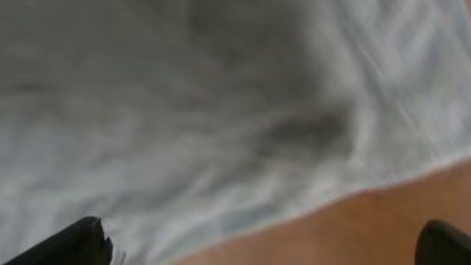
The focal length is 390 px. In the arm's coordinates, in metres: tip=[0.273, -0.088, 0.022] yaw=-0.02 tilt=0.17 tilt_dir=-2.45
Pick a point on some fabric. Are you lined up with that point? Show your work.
Fabric: at (183, 62)
Going straight down, the gripper lands at: (275, 152)
Error right in the image ≈ -0.027 m
Error up in the image ≈ 0.030 m
Image right, in the arm's axes = (cos(yaw), sin(yaw)) = (cos(-0.02), sin(-0.02)) = (1.000, -0.020)
Image up, in the arm's axes = (-sin(yaw), cos(yaw)) = (0.020, 1.000)
Move = error right * image right + error up * image up = -0.027 * (1.000, -0.020) + 0.030 * (0.020, 1.000) = (-0.026, 0.031) m
Goal = tip + move = (0.273, -0.088) + (-0.026, 0.031) = (0.247, -0.057) m
Distance to move = sqrt((-0.026)^2 + 0.031^2) = 0.040 m
Lined up (within 0.02 m)? 0.040 >= 0.02, so no
